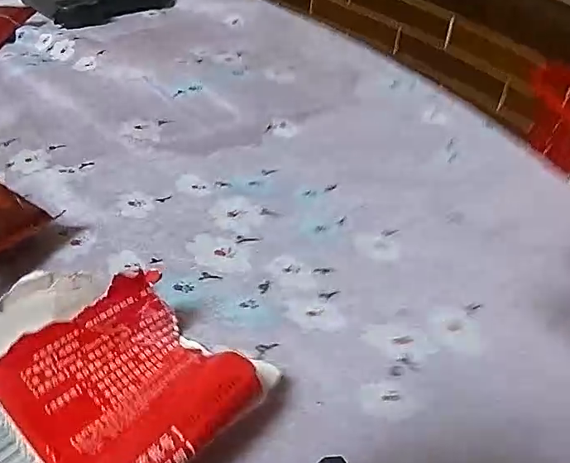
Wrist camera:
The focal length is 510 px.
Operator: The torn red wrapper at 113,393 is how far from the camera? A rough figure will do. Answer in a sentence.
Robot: The distance from the camera to the torn red wrapper at 113,393 is 6 inches.
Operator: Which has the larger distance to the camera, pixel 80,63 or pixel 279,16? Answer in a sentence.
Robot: In this photo, of pixel 80,63 and pixel 279,16, the more distant one is pixel 279,16.
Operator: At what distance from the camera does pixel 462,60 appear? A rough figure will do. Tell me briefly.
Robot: The z-distance from the camera to pixel 462,60 is 30 inches.
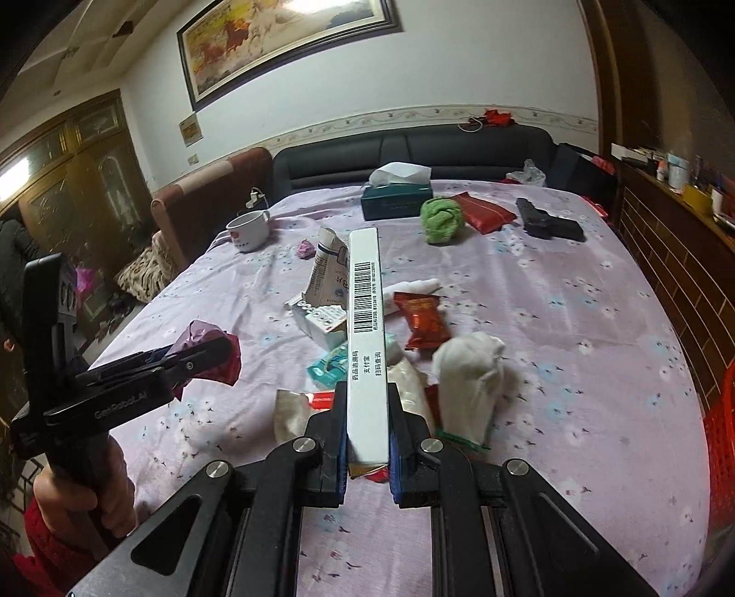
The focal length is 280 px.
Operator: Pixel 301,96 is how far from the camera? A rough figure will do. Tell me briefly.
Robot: The distance from the camera to pixel 301,96 is 59 inches.
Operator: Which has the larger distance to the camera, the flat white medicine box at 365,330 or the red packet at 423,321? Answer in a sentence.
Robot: In this photo, of the flat white medicine box at 365,330 and the red packet at 423,321, the more distant one is the red packet.
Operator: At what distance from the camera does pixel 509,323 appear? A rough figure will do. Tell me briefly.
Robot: The z-distance from the camera to pixel 509,323 is 11 inches.
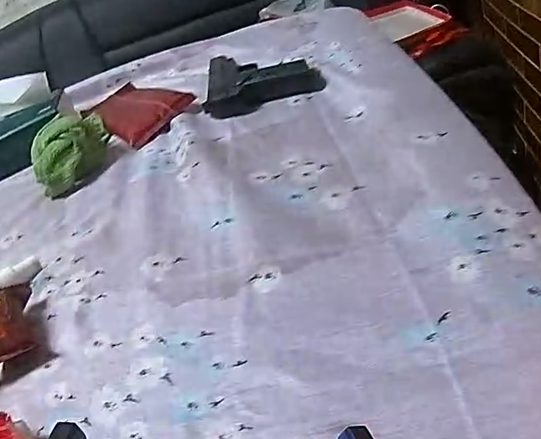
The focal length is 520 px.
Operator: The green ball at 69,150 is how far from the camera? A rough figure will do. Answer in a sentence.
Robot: The distance from the camera to the green ball at 69,150 is 18 inches.
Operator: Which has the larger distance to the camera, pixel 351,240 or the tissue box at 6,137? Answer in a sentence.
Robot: In this photo, of pixel 351,240 and the tissue box at 6,137, the more distant one is the tissue box at 6,137.
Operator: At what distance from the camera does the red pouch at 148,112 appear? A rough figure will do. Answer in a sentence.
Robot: The z-distance from the camera to the red pouch at 148,112 is 21 inches.
